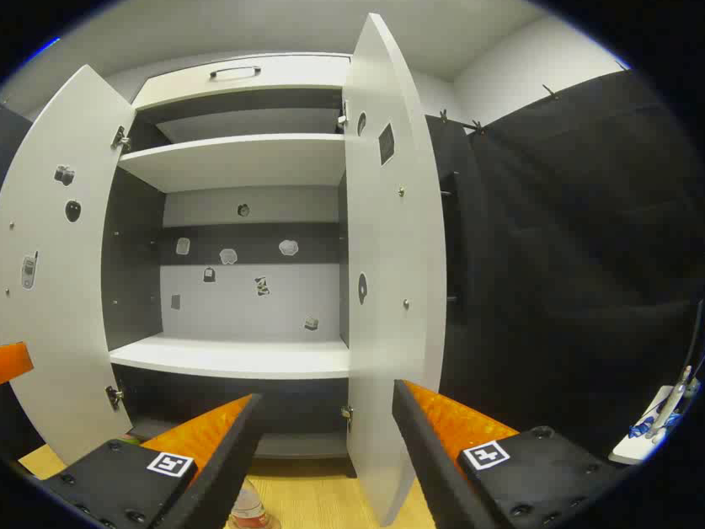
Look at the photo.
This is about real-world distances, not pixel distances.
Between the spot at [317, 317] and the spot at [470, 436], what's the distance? 0.672 m
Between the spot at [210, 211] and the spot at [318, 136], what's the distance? 0.408 m
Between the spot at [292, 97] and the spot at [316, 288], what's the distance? 0.571 m
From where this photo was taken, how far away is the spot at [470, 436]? 0.079 m
